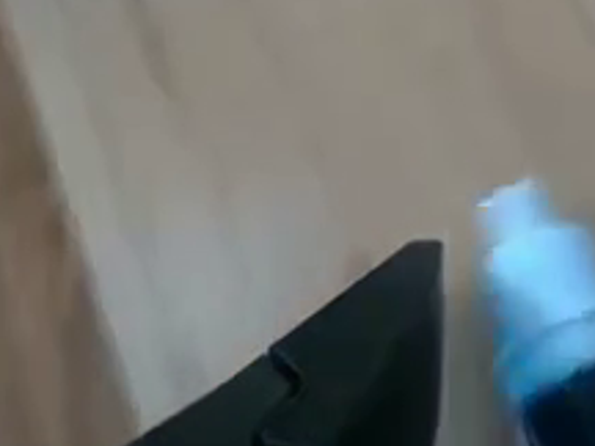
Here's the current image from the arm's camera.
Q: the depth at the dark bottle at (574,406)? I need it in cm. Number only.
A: 8.8
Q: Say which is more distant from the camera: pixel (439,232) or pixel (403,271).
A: pixel (439,232)
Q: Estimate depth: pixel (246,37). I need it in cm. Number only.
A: 13.1
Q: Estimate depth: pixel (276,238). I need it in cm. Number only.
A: 11.9
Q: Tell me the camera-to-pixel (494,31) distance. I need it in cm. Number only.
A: 13.2
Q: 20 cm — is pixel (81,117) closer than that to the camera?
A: Yes
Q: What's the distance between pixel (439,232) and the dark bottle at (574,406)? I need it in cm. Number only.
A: 3.7
